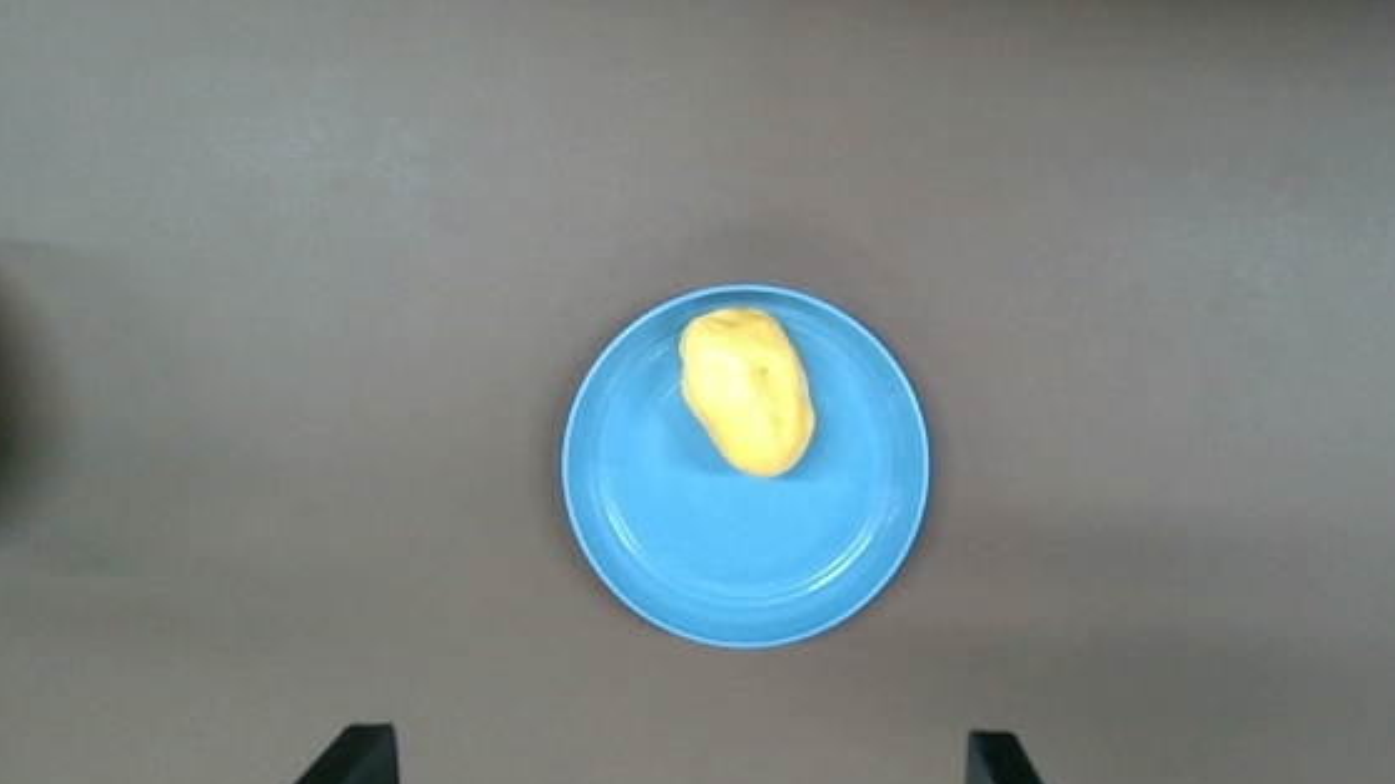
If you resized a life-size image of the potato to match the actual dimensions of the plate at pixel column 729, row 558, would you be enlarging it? yes
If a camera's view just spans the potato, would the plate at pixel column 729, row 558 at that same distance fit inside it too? no
